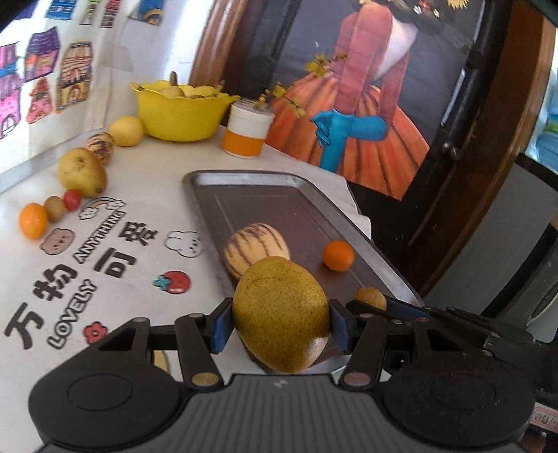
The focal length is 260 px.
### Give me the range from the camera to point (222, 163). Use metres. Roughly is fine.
0.41 m

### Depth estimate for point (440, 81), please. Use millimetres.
625 mm

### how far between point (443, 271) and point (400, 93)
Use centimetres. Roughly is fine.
60 cm

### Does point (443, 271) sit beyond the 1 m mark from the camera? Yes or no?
no

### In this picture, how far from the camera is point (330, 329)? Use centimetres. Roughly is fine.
13 cm

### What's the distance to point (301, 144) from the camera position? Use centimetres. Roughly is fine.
79 cm

